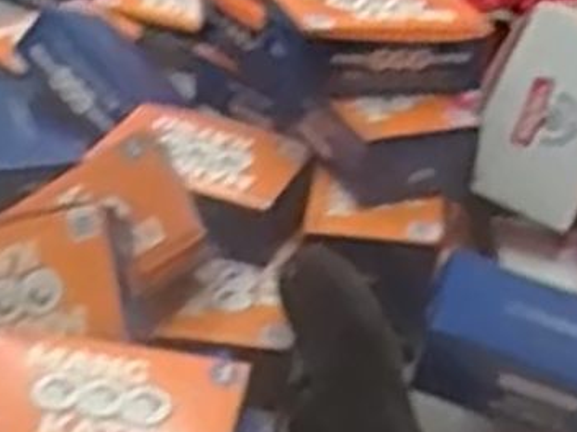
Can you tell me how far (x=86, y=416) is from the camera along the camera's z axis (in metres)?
0.832

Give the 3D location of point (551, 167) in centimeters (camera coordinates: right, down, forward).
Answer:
(23.0, -4.2, 110.7)

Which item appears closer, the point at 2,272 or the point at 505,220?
the point at 2,272

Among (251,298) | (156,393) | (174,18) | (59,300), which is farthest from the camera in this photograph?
(174,18)

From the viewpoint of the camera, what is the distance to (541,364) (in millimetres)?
882

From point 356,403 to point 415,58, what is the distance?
0.336 metres

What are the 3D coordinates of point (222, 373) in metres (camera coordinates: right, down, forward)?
(-0.044, 0.106, 0.864)

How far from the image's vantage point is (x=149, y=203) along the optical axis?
101.4 cm

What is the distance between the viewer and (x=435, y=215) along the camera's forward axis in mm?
1057

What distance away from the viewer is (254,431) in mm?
917

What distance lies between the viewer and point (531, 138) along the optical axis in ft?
3.637

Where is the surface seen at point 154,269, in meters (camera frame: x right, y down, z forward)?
(-0.104, 0.041, 1.007)

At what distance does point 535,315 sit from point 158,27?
0.746 m

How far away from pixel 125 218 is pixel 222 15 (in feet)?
1.152

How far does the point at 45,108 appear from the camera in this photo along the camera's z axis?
1310mm

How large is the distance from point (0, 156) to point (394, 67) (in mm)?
429

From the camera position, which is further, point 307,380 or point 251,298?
point 251,298

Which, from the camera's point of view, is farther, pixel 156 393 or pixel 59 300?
pixel 59 300

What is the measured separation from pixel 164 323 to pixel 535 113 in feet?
1.202

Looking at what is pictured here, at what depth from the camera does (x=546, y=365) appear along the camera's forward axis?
88.1 cm

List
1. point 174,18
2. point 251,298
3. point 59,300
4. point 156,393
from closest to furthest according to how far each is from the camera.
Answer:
point 156,393 < point 59,300 < point 251,298 < point 174,18

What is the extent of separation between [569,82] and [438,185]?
0.153m

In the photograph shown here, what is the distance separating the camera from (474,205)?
113.6 cm
